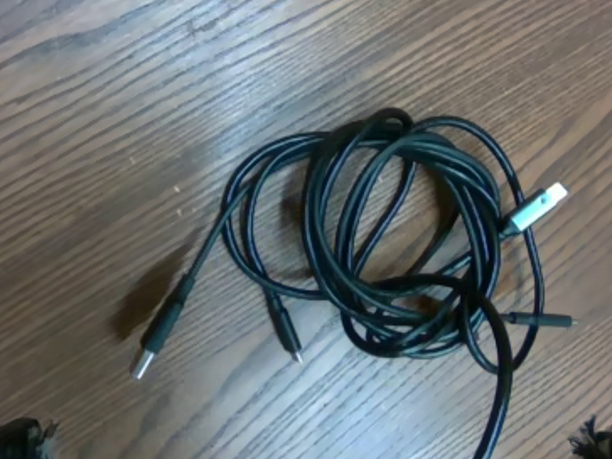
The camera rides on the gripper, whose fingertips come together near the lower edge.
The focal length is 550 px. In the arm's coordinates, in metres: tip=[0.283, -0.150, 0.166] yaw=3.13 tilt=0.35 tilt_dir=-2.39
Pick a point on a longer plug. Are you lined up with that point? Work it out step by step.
Longer plug: at (154, 341)
Where the gripper would land: (224, 251)
Error right in the image ≈ -0.034 m
Error up in the image ≈ -0.034 m
Image right, in the arm's axes = (cos(yaw), sin(yaw)) = (cos(3.13), sin(3.13)) = (-1.000, 0.012)
Image up, in the arm's axes = (-sin(yaw), cos(yaw)) = (-0.012, -1.000)
Move = error right × image right + error up × image up = -0.034 × (-1.000, 0.012) + (-0.034) × (-0.012, -1.000) = (0.034, 0.034) m
Goal = tip + move = (0.283, -0.150) + (0.034, 0.034) = (0.317, -0.116) m
Length of the move = √(0.034² + 0.034²) = 0.048 m
Lined up (within 0.02 m)? 0.048 ≥ 0.02, so no
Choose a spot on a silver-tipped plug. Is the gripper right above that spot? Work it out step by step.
Silver-tipped plug: at (538, 208)
Where the gripper would land: (224, 251)
Error right in the image ≈ 0.142 m
Error up in the image ≈ 0.023 m
Image right, in the arm's axes = (cos(yaw), sin(yaw)) = (cos(3.13), sin(3.13)) = (-1.000, 0.012)
Image up, in the arm's axes = (-sin(yaw), cos(yaw)) = (-0.012, -1.000)
Move = error right × image right + error up × image up = 0.142 × (-1.000, 0.012) + 0.023 × (-0.012, -1.000) = (-0.142, -0.021) m
Goal = tip + move = (0.283, -0.150) + (-0.142, -0.021) = (0.141, -0.171) m
Length of the move = √((-0.142)² + (-0.021)²) = 0.144 m
Lined up (within 0.02 m)? 0.144 ≥ 0.02, so no
